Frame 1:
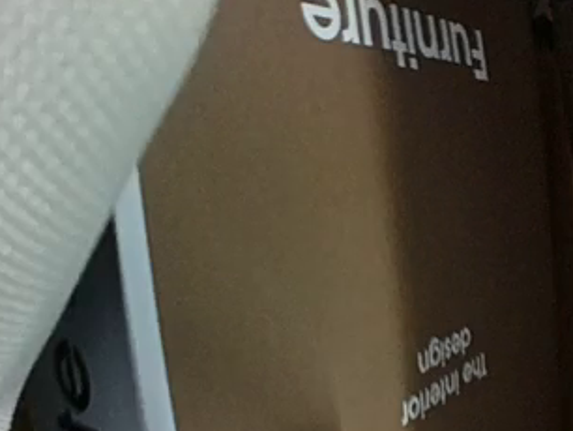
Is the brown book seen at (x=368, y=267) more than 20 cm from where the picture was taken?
No
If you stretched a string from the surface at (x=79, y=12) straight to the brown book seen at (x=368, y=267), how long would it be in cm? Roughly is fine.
7 cm
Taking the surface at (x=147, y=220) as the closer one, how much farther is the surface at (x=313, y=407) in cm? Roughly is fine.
2 cm
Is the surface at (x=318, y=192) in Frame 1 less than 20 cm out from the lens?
Yes
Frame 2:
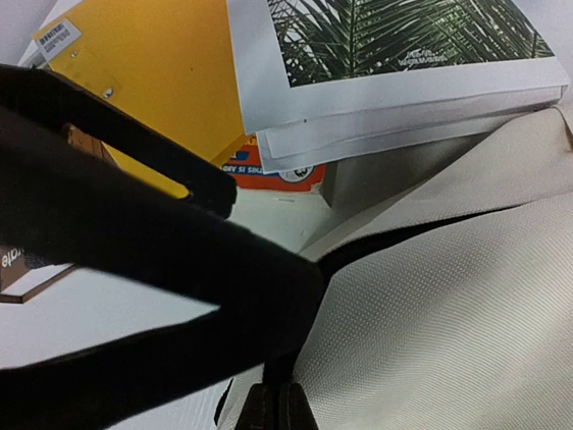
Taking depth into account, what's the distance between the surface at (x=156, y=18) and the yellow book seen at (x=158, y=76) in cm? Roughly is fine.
8 cm
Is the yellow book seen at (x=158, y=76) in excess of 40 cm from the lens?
No
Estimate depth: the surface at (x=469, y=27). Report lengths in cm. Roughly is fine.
15 cm
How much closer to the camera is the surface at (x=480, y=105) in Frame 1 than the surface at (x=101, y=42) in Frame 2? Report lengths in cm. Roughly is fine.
10 cm
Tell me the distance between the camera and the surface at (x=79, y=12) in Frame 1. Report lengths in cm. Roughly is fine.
6 cm
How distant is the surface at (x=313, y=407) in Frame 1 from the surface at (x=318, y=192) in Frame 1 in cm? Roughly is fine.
4 cm
